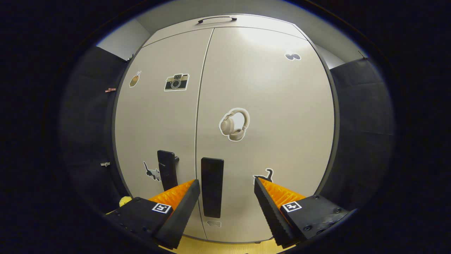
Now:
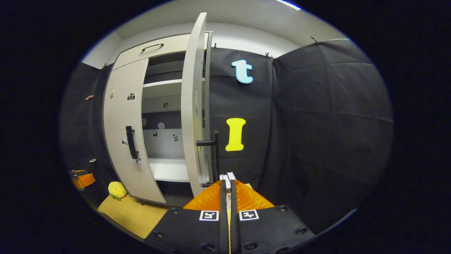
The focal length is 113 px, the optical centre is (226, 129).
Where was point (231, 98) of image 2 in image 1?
hidden
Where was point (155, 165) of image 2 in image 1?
hidden
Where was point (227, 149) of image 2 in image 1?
hidden
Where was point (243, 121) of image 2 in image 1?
hidden
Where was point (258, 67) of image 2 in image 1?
hidden
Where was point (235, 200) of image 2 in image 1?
on the gripper
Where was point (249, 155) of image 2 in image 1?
hidden
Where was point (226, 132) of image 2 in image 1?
hidden
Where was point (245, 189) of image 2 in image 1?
on the gripper
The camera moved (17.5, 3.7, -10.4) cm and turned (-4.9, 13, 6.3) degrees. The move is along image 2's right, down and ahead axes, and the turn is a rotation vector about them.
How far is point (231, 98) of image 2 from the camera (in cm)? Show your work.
Match in image 1: hidden, so can't triangulate
Depth by eye ~ 73.3 cm
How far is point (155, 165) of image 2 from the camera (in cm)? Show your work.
Match in image 1: hidden, so can't triangulate
Depth by eye ~ 45.0 cm
